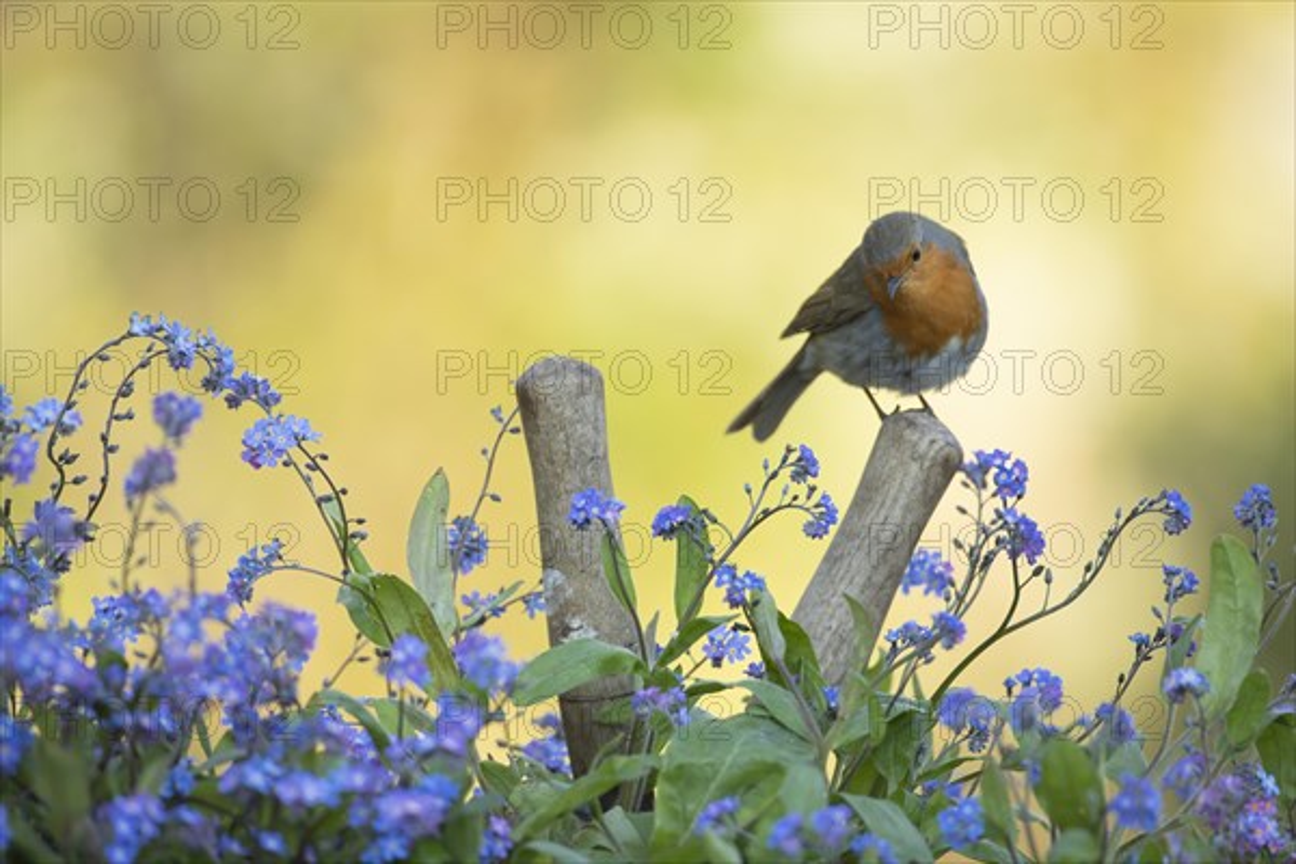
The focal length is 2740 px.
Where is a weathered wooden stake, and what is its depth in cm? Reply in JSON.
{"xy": [567, 547], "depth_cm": 99.3}
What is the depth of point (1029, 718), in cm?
90.8
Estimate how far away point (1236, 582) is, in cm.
91.1
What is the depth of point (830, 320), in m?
1.433
